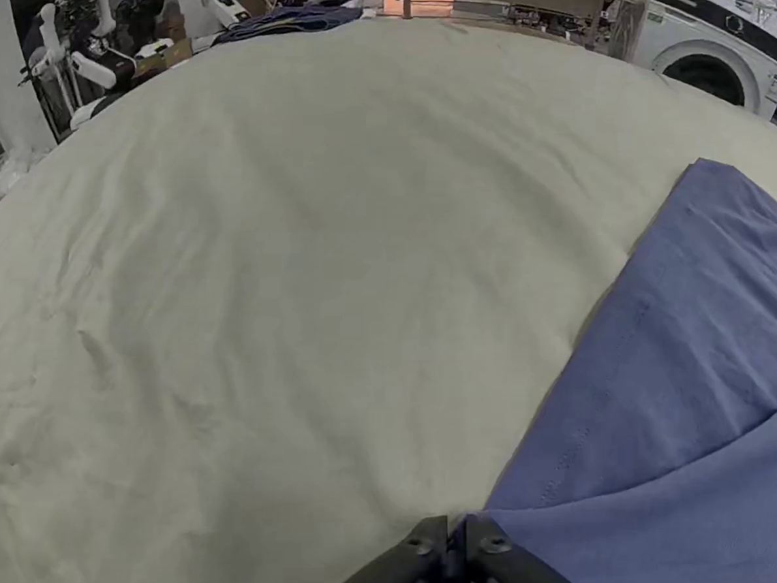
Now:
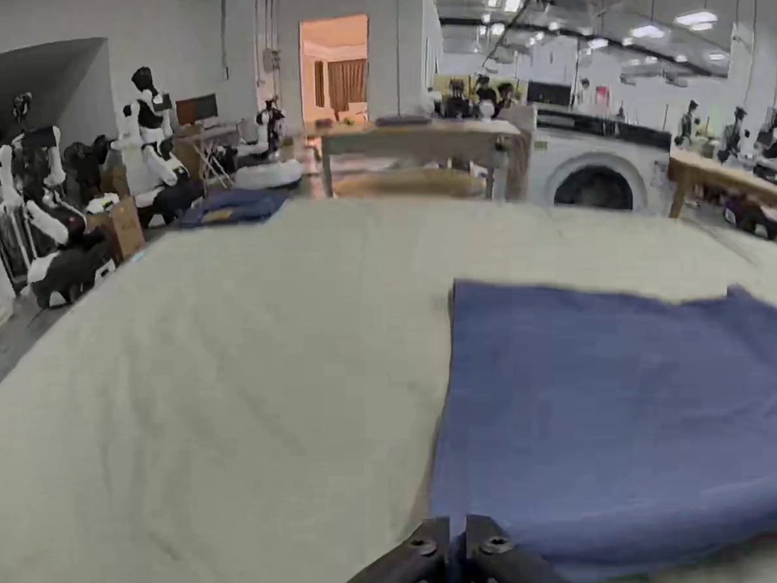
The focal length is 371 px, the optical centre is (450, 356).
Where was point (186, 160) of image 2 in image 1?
[251, 6]
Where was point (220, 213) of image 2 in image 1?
[279, 22]
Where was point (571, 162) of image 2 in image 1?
[684, 45]
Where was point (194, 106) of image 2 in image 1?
out of view
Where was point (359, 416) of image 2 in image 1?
[415, 187]
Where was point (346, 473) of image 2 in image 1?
[379, 252]
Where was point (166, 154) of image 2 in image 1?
[229, 0]
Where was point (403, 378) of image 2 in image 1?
[486, 158]
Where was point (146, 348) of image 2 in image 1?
[157, 130]
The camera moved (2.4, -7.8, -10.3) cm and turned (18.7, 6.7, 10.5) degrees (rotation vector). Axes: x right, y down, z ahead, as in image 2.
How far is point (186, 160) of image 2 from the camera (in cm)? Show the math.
Match in image 1: (251, 6)
Lens distortion: too large to triangulate
Estimated depth ≈ 312.9 cm
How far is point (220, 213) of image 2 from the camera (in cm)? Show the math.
Match in image 1: (279, 22)
Lens distortion: too large to triangulate
Estimated depth ≈ 75.0 cm
